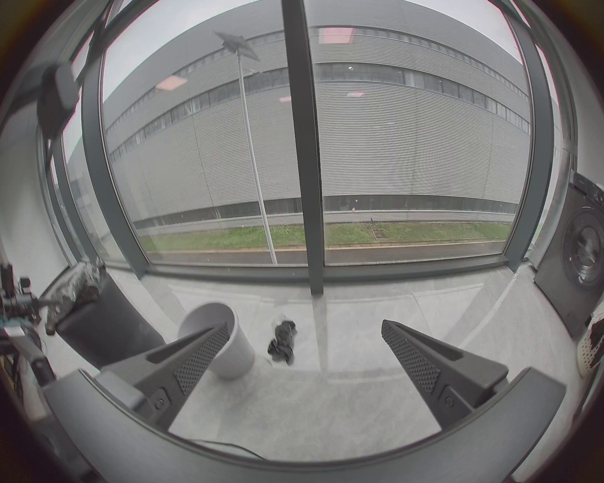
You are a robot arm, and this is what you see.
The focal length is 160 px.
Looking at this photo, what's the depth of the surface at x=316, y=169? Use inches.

19.5in.

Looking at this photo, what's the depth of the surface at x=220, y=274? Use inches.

36.9in.

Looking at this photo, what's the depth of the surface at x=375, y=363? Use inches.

19.0in.

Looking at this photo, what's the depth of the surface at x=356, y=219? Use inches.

28.5in.

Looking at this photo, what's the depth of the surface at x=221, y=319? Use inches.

21.8in.

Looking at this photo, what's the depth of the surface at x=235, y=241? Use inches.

34.3in.

